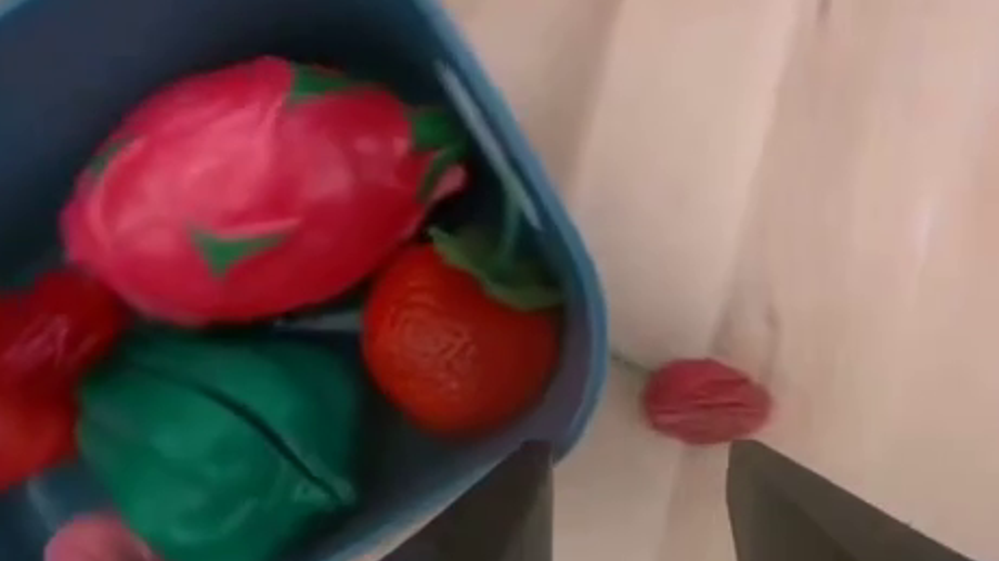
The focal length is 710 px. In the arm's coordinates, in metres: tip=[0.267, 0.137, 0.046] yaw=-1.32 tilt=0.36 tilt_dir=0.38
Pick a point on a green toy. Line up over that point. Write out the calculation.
Green toy: pixel (222, 447)
Where the gripper would land: (641, 418)
Error right in the picture ≈ -0.082 m
Error up in the picture ≈ -0.002 m
Picture right, in the arm's axes = (cos(yaw), sin(yaw)) = (cos(-1.32), sin(-1.32)) = (0.248, -0.969)
Picture up, in the arm's axes = (-sin(yaw), cos(yaw)) = (0.969, 0.248)
Move = error right × picture right + error up × picture up = -0.082 × (0.248, -0.969) + (-0.002) × (0.969, 0.248) = (-0.022, 0.079) m
Goal = tip + move = (0.267, 0.137) + (-0.022, 0.079) = (0.245, 0.216) m
Length of the move = √((-0.022)² + 0.079²) = 0.082 m
Lined up before the move (within 0.02 m)? 0.082 ≥ 0.02, so no
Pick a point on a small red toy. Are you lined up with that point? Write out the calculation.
Small red toy: pixel (705, 401)
Where the gripper would land: (641, 418)
Error right in the picture ≈ 0.015 m
Error up in the picture ≈ 0.005 m
Picture right, in the arm's axes = (cos(yaw), sin(yaw)) = (cos(-1.32), sin(-1.32)) = (0.248, -0.969)
Picture up, in the arm's axes = (-sin(yaw), cos(yaw)) = (0.969, 0.248)
Move = error right × picture right + error up × picture up = 0.015 × (0.248, -0.969) + 0.005 × (0.969, 0.248) = (0.009, -0.013) m
Goal = tip + move = (0.267, 0.137) + (0.009, -0.013) = (0.276, 0.124) m
Length of the move = √(0.009² + (-0.013)²) = 0.016 m
Lined up (within 0.02 m)? 0.016 < 0.02, so yes
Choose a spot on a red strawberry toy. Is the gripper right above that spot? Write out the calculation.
Red strawberry toy: pixel (458, 338)
Where the gripper would land: (641, 418)
Error right in the picture ≈ -0.036 m
Error up in the picture ≈ 0.020 m
Picture right, in the arm's axes = (cos(yaw), sin(yaw)) = (cos(-1.32), sin(-1.32)) = (0.248, -0.969)
Picture up, in the arm's axes = (-sin(yaw), cos(yaw)) = (0.969, 0.248)
Move = error right × picture right + error up × picture up = -0.036 × (0.248, -0.969) + 0.020 × (0.969, 0.248) = (0.010, 0.040) m
Goal = tip + move = (0.267, 0.137) + (0.010, 0.040) = (0.277, 0.177) m
Length of the move = √(0.010² + 0.040²) = 0.041 m
Lined up (within 0.02 m)? 0.041 ≥ 0.02, so no
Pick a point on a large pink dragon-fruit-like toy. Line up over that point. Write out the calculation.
Large pink dragon-fruit-like toy: pixel (252, 165)
Where the gripper would land: (641, 418)
Error right in the picture ≈ -0.070 m
Error up in the picture ≈ 0.050 m
Picture right, in the arm's axes = (cos(yaw), sin(yaw)) = (cos(-1.32), sin(-1.32)) = (0.248, -0.969)
Picture up, in the arm's axes = (-sin(yaw), cos(yaw)) = (0.969, 0.248)
Move = error right × picture right + error up × picture up = -0.070 × (0.248, -0.969) + 0.050 × (0.969, 0.248) = (0.031, 0.080) m
Goal = tip + move = (0.267, 0.137) + (0.031, 0.080) = (0.298, 0.217) m
Length of the move = √(0.031² + 0.080²) = 0.086 m
Lined up before the move (within 0.02 m)? 0.086 ≥ 0.02, so no
